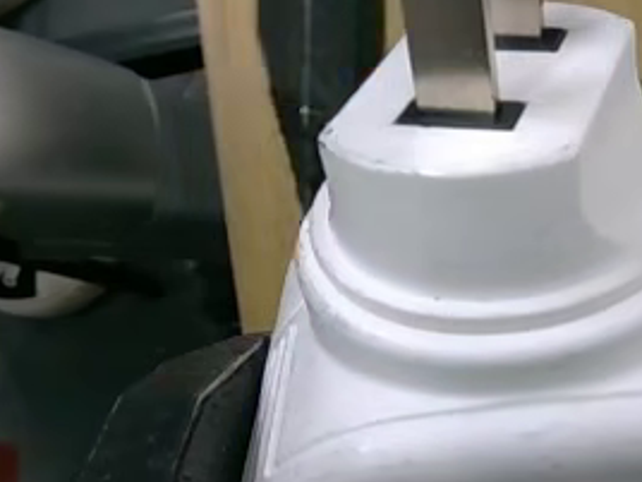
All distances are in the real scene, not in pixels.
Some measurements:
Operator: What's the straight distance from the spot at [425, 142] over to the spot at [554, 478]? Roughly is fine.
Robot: About 3 centimetres.
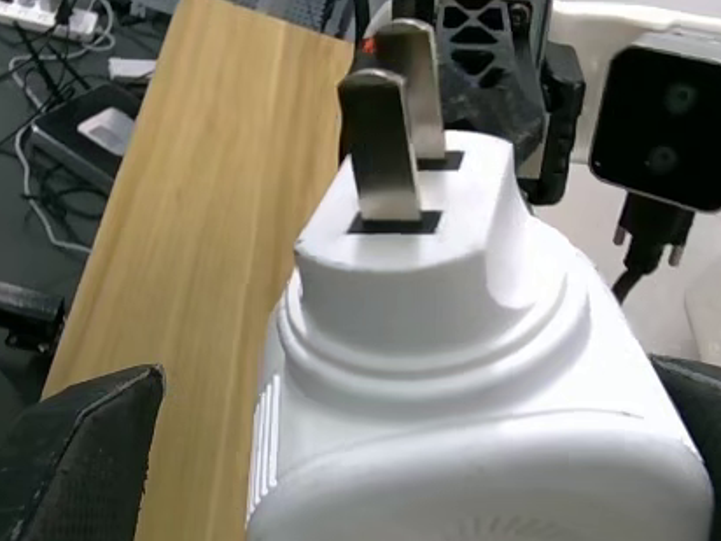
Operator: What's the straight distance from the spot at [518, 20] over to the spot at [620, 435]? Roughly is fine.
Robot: About 11 centimetres.
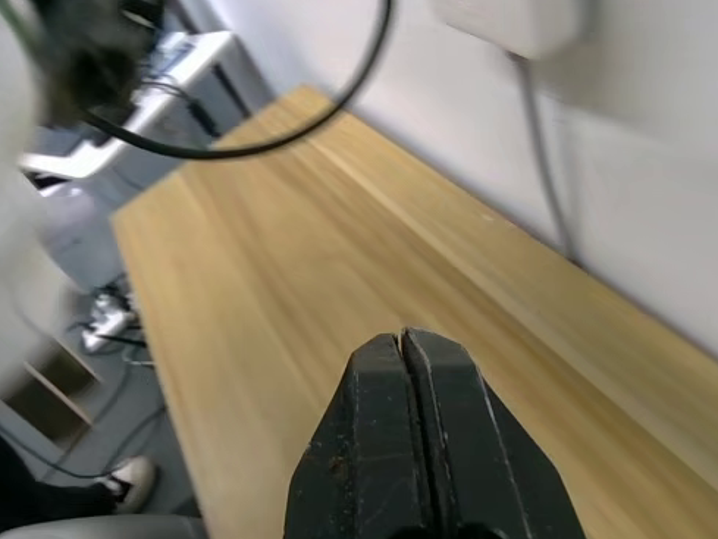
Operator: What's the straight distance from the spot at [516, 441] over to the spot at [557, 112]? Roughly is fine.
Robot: About 27 centimetres.
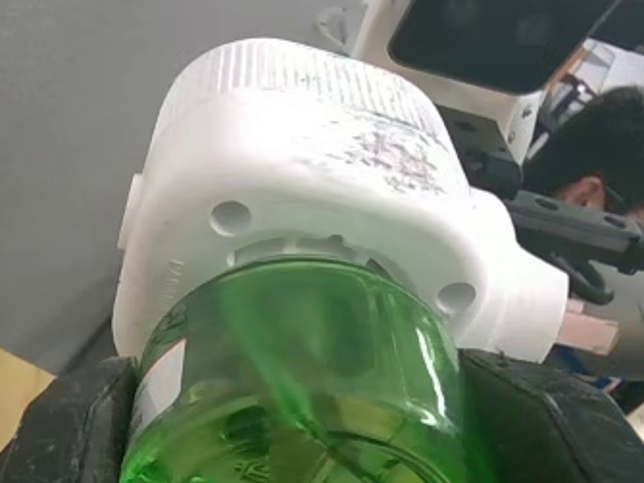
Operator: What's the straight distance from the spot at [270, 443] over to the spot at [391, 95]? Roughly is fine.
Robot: About 6 centimetres.
